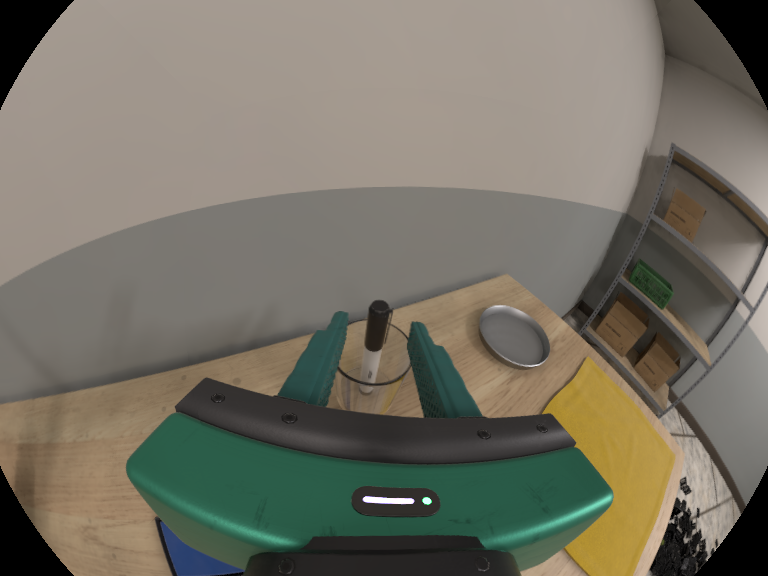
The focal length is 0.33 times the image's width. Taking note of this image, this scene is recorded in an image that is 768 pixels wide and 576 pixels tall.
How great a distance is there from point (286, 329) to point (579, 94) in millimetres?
787

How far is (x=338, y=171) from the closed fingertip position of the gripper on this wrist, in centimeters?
17.3

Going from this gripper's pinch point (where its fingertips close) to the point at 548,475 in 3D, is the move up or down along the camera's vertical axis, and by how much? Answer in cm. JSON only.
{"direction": "down", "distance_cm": 1.6}

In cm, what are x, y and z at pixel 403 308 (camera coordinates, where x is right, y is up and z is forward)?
(3.3, -3.4, 42.7)

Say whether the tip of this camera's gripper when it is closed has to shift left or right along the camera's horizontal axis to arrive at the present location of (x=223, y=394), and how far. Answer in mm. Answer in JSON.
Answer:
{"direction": "left", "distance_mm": 45}

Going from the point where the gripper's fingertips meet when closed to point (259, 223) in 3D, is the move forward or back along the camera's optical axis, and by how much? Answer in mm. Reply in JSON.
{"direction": "forward", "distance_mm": 36}

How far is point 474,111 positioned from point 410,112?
109 millimetres

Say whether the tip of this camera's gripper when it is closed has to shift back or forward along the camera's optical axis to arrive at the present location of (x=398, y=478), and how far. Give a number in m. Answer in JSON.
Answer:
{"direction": "back", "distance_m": 0.158}

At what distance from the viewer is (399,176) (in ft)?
0.964

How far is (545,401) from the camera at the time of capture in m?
0.300

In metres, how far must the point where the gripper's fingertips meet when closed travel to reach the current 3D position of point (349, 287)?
0.170

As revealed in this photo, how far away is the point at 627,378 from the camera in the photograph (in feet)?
4.586

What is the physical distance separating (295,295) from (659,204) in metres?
2.680

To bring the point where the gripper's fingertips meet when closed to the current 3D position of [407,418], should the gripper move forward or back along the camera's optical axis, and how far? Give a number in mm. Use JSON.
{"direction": "back", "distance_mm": 134}

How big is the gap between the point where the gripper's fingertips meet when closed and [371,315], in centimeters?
1.4

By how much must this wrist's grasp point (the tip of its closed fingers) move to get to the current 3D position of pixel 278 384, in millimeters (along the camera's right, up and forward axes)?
(-126, -85, 76)

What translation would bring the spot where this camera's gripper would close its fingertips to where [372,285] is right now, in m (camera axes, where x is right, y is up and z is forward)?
(-0.013, 0.038, 0.182)

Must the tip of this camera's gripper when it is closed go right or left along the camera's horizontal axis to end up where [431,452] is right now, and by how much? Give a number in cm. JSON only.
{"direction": "right", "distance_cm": 1.7}

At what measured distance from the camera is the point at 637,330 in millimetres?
1317

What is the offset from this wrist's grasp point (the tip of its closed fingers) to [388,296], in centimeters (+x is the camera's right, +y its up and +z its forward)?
(1.2, 2.0, 21.7)
